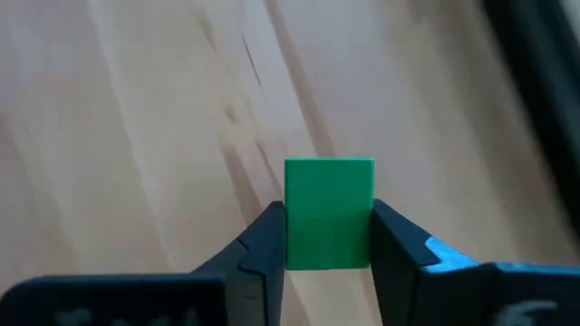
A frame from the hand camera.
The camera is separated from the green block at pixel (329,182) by 9.5 centimeters.
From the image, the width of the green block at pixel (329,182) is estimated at 2.7 centimeters.
